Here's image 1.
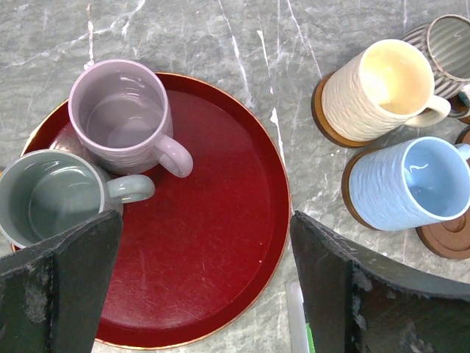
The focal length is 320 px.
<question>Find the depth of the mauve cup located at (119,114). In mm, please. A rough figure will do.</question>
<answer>364</answer>
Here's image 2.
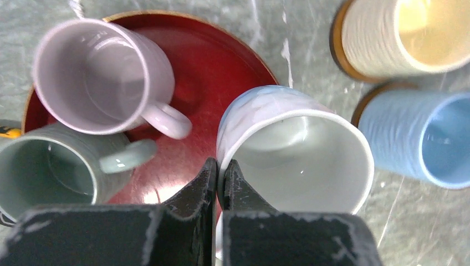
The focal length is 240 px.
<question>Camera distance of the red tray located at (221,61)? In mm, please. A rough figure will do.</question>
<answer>276</answer>
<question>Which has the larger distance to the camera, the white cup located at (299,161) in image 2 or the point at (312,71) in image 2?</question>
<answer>point at (312,71) in image 2</answer>
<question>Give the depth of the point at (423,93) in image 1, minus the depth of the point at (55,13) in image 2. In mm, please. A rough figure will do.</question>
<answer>110</answer>
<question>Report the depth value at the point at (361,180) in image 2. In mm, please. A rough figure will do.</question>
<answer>139</answer>
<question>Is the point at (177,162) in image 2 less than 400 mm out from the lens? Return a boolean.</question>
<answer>true</answer>
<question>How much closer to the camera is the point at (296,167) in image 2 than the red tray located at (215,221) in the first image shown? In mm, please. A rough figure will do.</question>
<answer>188</answer>
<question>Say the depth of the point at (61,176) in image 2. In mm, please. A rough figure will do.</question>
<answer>281</answer>
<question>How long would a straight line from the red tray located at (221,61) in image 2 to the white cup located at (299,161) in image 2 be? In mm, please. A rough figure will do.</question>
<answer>152</answer>
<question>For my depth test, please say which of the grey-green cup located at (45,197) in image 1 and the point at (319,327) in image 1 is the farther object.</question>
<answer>grey-green cup located at (45,197) in image 1</answer>
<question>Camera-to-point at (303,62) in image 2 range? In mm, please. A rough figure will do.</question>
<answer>288</answer>
